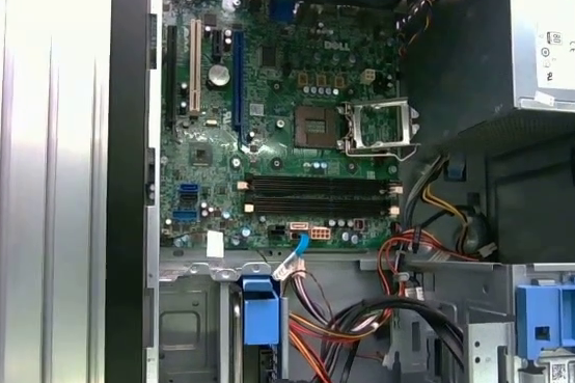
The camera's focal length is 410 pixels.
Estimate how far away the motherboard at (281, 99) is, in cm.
39.2
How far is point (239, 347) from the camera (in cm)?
24.4
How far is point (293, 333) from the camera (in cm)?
33.9
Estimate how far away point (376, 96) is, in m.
0.412
